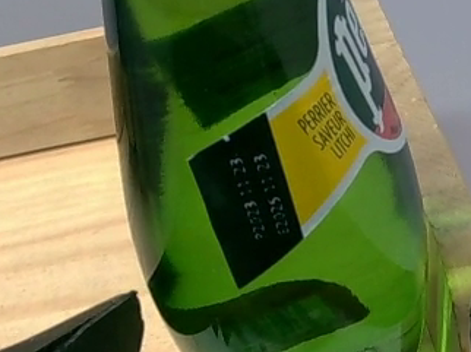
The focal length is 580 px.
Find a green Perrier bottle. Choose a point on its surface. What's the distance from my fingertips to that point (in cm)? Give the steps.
Where the fingertips would meet: at (302, 309), depth ≈ 14.9 cm
Green Perrier bottle: at (274, 203), depth ≈ 10.2 cm
Forward = object depth - fingertip depth = 10.2 - 14.9 = -4.7 cm
Right of the fingertips ≈ -0.3 cm
Down from the fingertips ≈ -2.5 cm
Straight-line distance = sqrt(forward^2 + right^2 + down^2) = sqrt((-4.7)^2 + (-0.3)^2 + (-2.5)^2) = 5.3 cm
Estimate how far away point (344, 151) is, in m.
0.10
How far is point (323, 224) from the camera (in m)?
0.11
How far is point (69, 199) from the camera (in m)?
0.27
